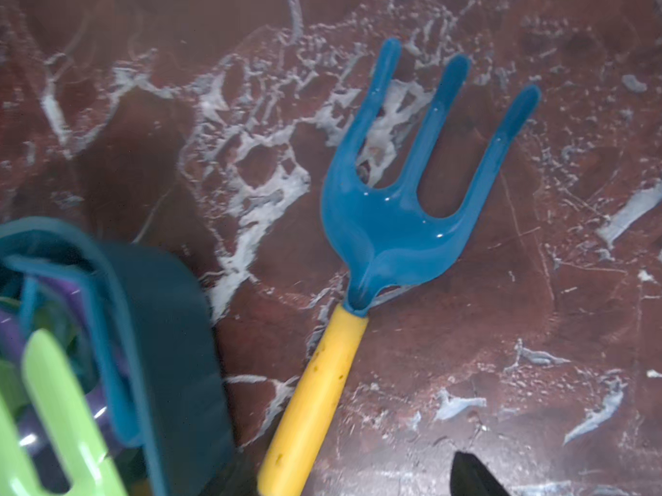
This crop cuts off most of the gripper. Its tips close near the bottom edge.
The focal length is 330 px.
Operator: In a straight line, how far is the rake at <362, 300> from the fingertips?
a. 371 mm
b. 124 mm
c. 72 mm
d. 215 mm
Robot: c. 72 mm
Operator: Along the line the hand is pointing, how far ahead of the fingertips does the storage box at <176, 351> lie?
a. 60 mm
b. 189 mm
c. 34 mm
d. 106 mm
Robot: a. 60 mm
